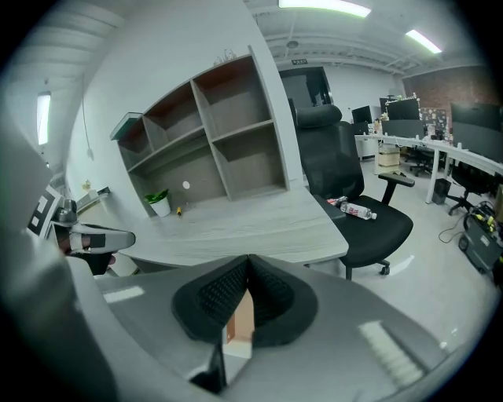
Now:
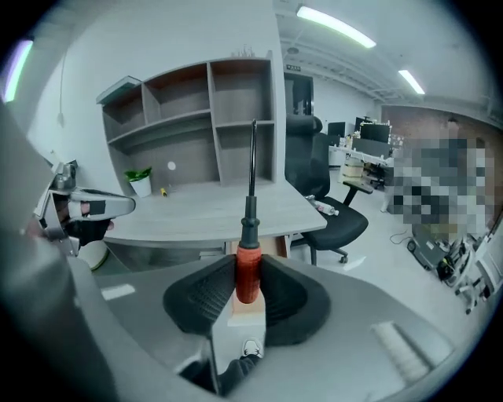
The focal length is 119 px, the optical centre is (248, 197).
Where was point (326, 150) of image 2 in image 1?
[352, 141]
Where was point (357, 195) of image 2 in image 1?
[397, 189]
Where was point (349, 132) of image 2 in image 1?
[376, 116]
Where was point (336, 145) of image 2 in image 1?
[366, 133]
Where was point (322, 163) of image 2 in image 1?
[350, 157]
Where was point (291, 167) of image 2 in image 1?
[314, 167]
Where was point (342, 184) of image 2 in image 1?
[378, 178]
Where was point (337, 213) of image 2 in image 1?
[375, 216]
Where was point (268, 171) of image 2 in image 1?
[281, 177]
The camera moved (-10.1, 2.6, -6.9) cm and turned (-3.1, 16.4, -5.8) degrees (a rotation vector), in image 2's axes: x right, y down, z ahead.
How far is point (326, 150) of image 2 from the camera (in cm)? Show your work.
Match in image 1: (352, 141)
Lens distortion: too large to triangulate
Estimated depth ≈ 90.5 cm
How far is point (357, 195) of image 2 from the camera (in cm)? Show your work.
Match in image 1: (397, 189)
Lens distortion: too large to triangulate
Estimated depth ≈ 178.2 cm
